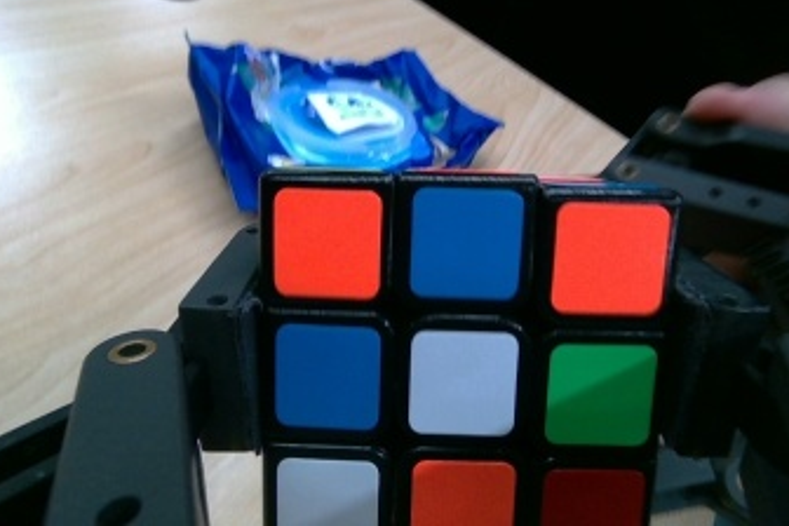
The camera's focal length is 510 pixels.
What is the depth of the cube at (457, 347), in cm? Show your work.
True span ≈ 5.9 cm
Opposite edges: (259, 347), (661, 347)
Apparent span = 661 - 259 = 402 px
Distance = focal length × true span / apparent span = 510 × 5.9 / 402 = 7.5 cm
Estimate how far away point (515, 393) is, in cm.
7.6
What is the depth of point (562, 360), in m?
0.075
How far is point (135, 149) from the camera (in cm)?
28.7
